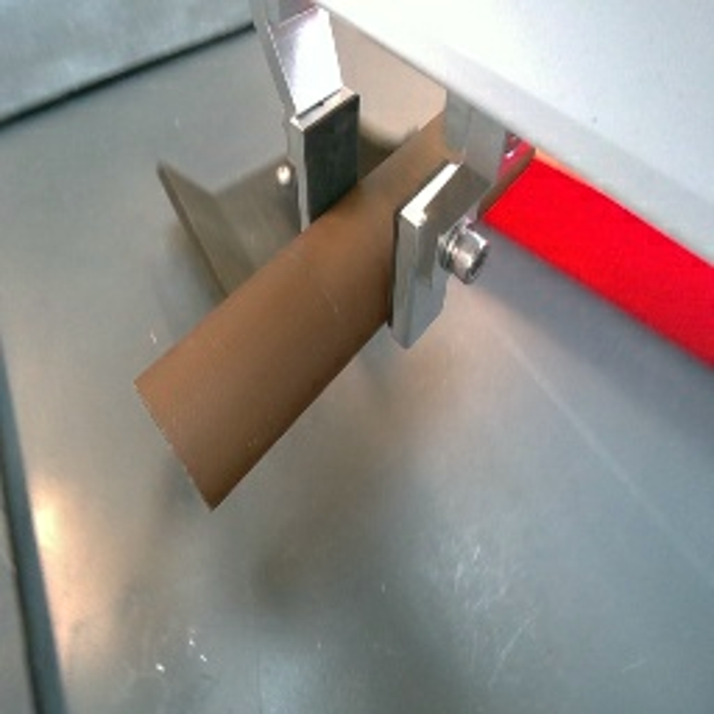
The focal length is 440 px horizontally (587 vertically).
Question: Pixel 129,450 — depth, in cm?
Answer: 22.1 centimeters.

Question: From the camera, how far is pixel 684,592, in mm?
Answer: 183 millimeters.

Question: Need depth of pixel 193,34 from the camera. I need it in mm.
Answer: 400 millimeters.

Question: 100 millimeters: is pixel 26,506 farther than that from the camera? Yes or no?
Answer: Yes.

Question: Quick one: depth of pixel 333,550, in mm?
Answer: 196 millimeters.

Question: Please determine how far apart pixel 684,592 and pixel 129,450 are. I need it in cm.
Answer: 26.0 centimeters.

